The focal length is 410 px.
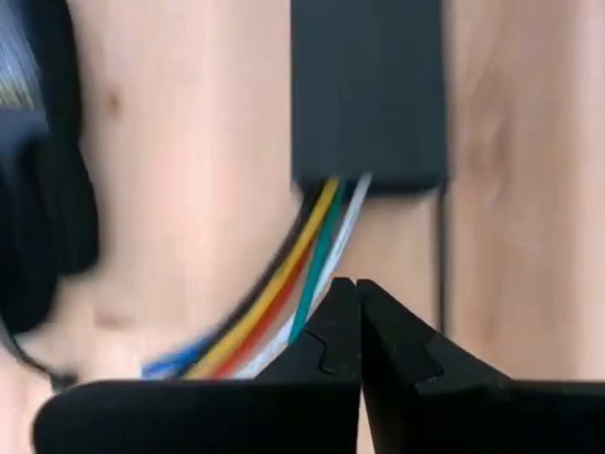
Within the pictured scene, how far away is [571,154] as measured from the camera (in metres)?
0.171

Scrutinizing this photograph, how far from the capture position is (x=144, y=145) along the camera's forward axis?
181 millimetres

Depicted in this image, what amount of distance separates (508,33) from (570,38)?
0.028 meters

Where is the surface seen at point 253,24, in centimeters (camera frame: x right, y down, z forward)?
(-2.1, -9.0, 18.3)

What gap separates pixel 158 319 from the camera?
175 mm

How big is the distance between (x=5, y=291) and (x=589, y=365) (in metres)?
0.240

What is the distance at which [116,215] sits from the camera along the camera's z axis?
0.589ft

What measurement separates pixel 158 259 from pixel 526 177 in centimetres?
16.2

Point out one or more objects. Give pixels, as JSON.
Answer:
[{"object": "cables", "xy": [289, 285]}]

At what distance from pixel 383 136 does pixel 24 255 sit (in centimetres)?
14.9

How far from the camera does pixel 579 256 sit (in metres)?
0.168

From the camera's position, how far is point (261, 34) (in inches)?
7.18

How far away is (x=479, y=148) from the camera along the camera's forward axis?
174mm

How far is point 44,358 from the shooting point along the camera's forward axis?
6.95 inches

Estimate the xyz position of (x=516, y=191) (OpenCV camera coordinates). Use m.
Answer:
(0.092, -0.016, 0.171)
